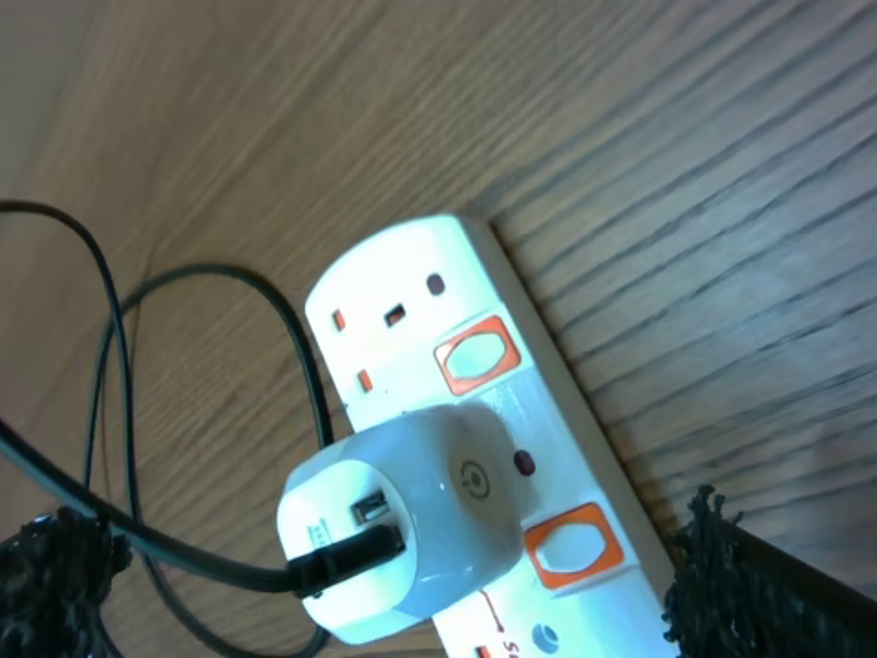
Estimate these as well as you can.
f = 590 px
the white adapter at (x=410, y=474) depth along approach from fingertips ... 39 mm
